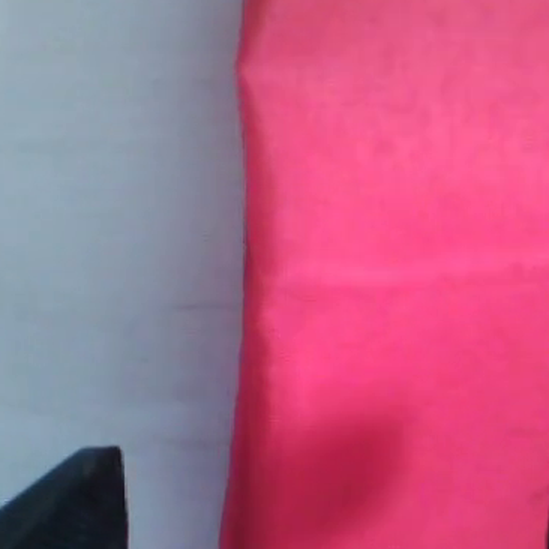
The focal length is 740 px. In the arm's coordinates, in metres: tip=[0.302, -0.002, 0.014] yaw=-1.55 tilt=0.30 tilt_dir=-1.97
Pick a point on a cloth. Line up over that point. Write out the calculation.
Cloth: at (536, 279)
Going straight down, the gripper lands at: (315, 424)
Error right in the image ≈ 0.044 m
Error up in the image ≈ 0.024 m
Image right, in the arm's axes = (cos(yaw), sin(yaw)) = (cos(-1.55), sin(-1.55)) = (0.021, -1.000)
Image up, in the arm's axes = (-sin(yaw), cos(yaw)) = (1.000, 0.021)
Move = error right × image right + error up × image up = 0.044 × (0.021, -1.000) + 0.024 × (1.000, 0.021) = (0.025, -0.043) m
New position = tip + move = (0.302, -0.002) + (0.025, -0.043) = (0.327, -0.045) m
Distance to move = √(0.025² + (-0.043)²) = 0.050 m
Lined up before moving (within 0.02 m)? 0.050 ≥ 0.02, so no
